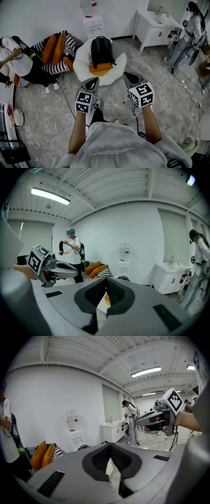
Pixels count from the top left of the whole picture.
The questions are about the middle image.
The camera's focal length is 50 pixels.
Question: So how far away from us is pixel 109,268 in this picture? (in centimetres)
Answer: About 158.8 cm

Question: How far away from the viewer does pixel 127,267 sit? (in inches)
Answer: About 41.3 in

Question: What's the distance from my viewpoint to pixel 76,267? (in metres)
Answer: About 1.062 m

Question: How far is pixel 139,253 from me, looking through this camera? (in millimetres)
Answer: About 1165 mm

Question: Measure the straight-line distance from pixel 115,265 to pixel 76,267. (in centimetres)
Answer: About 109.9 cm

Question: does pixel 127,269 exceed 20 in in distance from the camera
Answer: Yes

